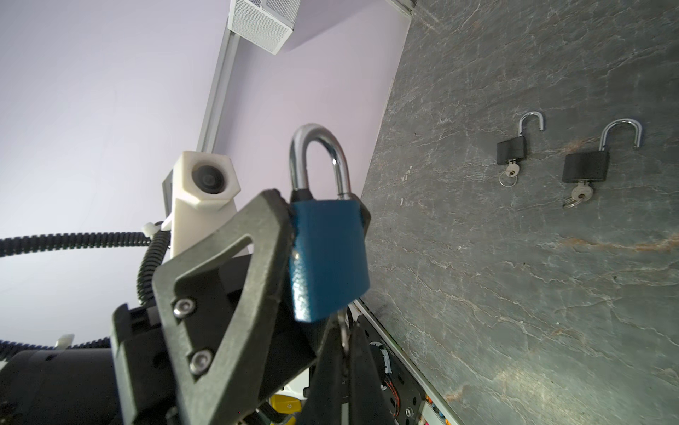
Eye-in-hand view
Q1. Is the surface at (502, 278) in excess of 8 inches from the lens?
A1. yes

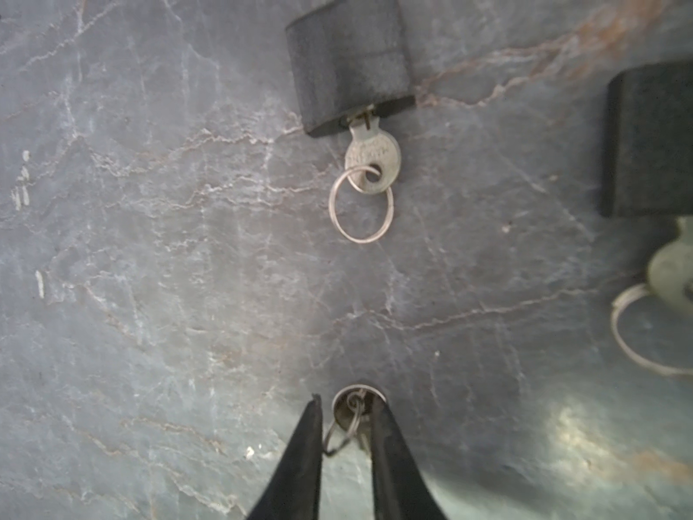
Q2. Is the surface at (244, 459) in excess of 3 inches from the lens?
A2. yes

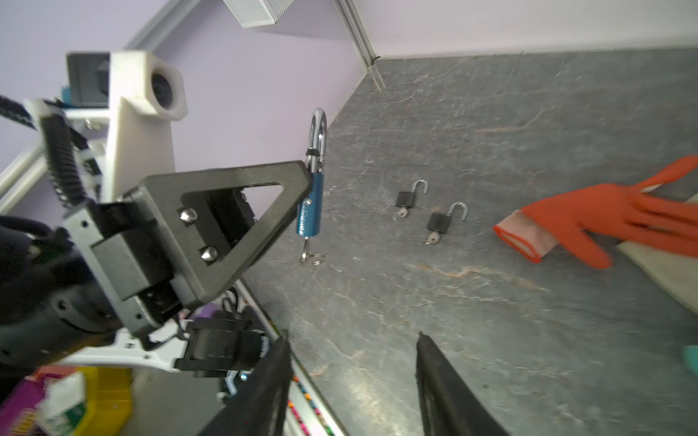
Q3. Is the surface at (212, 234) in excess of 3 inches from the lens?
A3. yes

